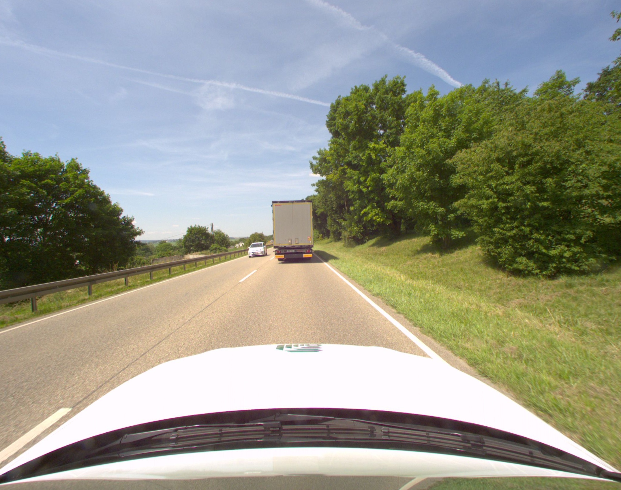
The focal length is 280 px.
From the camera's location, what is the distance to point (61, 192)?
18.3 metres

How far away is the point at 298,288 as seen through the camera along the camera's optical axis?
28.6 ft

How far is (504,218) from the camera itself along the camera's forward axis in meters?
9.22

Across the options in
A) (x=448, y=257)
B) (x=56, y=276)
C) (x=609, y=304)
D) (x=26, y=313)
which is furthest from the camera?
(x=56, y=276)

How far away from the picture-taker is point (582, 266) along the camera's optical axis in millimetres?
8093

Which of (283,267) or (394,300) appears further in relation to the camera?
(283,267)

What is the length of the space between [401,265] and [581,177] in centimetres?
860

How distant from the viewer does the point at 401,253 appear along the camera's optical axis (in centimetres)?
2032

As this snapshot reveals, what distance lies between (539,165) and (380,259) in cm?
1200

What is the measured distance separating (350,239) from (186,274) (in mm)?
24024

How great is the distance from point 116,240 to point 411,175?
78.9 ft

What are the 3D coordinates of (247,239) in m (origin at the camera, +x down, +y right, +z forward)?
(-1.46, -16.22, 70.40)

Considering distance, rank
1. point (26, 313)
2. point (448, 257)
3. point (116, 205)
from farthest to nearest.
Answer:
point (116, 205) → point (448, 257) → point (26, 313)

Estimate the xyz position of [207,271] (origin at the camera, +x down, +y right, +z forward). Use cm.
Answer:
(151, -608, 1609)

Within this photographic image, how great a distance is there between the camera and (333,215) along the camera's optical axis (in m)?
50.9

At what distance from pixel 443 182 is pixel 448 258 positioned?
13.4 feet

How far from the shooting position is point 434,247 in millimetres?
18925

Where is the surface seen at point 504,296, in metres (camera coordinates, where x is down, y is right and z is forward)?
(1.32, 4.98, 7.56)

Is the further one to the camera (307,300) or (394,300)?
(307,300)

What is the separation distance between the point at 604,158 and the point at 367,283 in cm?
649

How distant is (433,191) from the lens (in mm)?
16581

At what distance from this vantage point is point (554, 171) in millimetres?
9564

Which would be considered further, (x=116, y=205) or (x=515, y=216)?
(x=116, y=205)
